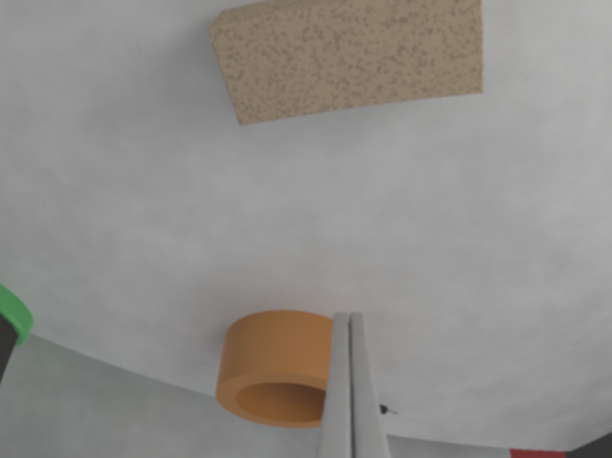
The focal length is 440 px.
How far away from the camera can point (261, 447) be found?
0.542 m

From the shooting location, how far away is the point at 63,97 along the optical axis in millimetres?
186

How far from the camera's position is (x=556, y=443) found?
1.771ft

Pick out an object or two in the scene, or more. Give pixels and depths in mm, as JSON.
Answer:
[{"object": "box", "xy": [352, 47], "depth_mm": 142}]

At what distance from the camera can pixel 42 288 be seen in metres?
0.301

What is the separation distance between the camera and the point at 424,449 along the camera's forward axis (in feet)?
2.138

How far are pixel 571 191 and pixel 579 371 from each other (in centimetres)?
25.5

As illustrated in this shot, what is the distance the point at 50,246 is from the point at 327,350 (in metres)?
0.200

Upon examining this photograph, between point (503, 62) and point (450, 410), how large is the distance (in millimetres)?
371

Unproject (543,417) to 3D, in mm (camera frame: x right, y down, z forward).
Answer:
(287, 232, 449)

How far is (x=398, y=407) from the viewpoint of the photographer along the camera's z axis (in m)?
0.412

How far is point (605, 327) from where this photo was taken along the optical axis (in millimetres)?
305

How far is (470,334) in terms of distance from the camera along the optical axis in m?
0.310

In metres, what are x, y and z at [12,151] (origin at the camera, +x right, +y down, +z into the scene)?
(-0.167, -0.043, 0.209)
